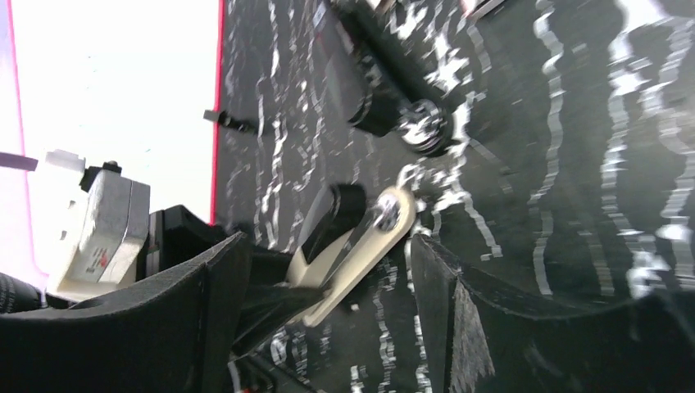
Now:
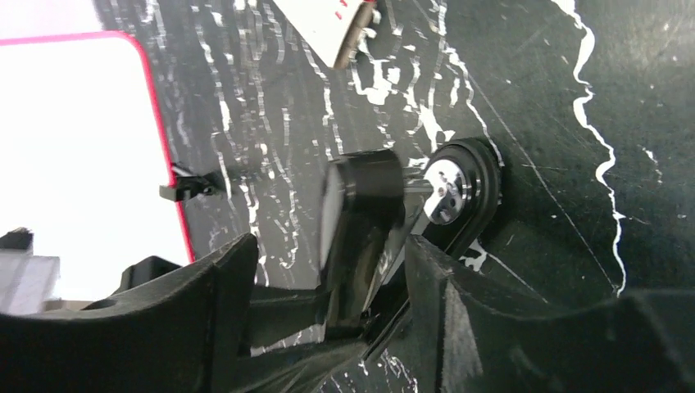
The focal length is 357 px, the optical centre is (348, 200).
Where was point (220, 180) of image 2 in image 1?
[255, 121]
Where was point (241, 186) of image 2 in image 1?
[274, 122]
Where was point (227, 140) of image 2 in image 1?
[271, 84]
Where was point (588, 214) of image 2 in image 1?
[538, 96]
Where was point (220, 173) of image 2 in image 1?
[257, 115]
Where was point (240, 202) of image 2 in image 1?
[269, 139]
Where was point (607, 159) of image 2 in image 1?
[554, 55]
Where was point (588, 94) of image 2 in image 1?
[547, 13]
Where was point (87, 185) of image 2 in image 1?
[142, 102]
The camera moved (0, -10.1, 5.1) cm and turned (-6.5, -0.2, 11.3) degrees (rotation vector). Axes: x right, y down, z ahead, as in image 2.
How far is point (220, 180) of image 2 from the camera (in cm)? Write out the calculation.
Match in image 1: (255, 121)
Lens distortion: small
Corrected for the turn = (255, 121) rotated by (6.5, 0.2, -11.3) degrees = (236, 98)
Shift in y = 98 - 180 = -82 px
Pixels from centre = 98 - 200 = -102 px
Depth = (focal length * move down - pixels from centre * move ahead) / shift = (357 * (-10.1) - (-102) * 5.1) / (-82) = (-3605.7 - (-520.2)) / (-82) = -3085.5 / (-82) = 37.6 cm
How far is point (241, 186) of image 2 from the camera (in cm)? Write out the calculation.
Match in image 1: (274, 122)
Lens distortion: small
Corrected for the turn = (274, 122) rotated by (6.5, 0.2, -11.3) degrees = (255, 95)
Shift in y = 95 - 186 = -91 px
Pixels from centre = 95 - 200 = -105 px
Depth = (focal length * move down - pixels from centre * move ahead) / shift = (357 * (-10.1) - (-105) * 5.1) / (-91) = (-3605.7 - (-535.5)) / (-91) = -3070.2 / (-91) = 33.7 cm
